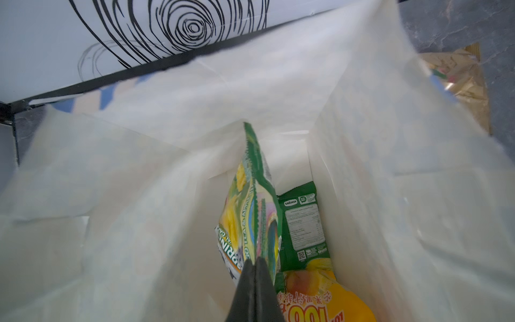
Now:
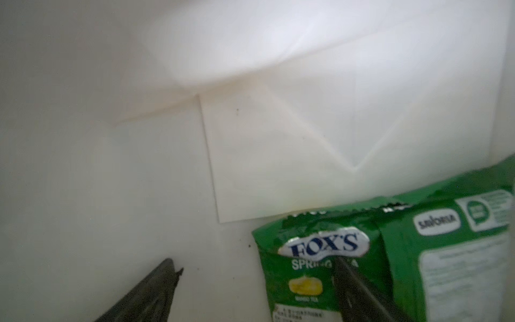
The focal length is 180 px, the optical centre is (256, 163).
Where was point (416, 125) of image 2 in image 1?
[284, 175]
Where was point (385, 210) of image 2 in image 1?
[275, 199]
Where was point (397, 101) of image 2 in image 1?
[277, 169]
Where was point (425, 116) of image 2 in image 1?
[286, 173]
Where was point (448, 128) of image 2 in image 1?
[294, 175]
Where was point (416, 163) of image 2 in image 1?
[287, 186]
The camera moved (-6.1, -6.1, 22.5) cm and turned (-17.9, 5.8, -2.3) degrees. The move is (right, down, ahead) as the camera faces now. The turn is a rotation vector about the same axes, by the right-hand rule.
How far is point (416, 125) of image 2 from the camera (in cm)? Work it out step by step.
Match in image 1: (284, 175)
Lens distortion: small
Corrected for the turn = (284, 175) rotated by (17.9, -5.8, 2.3) degrees = (267, 119)
Shift in x = 267 - 416 = -149 px
Pixels from centre = 267 - 256 = 11 px
Depth = (focal length * move right - pixels from centre * move ahead) / shift = (180 * (-6.1) - 11 * 22.5) / (-149) = (-1098 - 247.5) / (-149) = -1345.5 / (-149) = 9.0 cm
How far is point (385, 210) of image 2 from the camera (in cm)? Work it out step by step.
Match in image 1: (275, 199)
Lens distortion: small
Corrected for the turn = (275, 199) rotated by (17.9, -5.8, 2.3) degrees = (256, 142)
Shift in x = 256 - 385 = -129 px
Pixels from centre = 256 - 256 = 0 px
Depth = (focal length * move right - pixels from centre * move ahead) / shift = (180 * (-6.1) - 0 * 22.5) / (-129) = (-1098 - 0) / (-129) = -1098 / (-129) = 8.5 cm
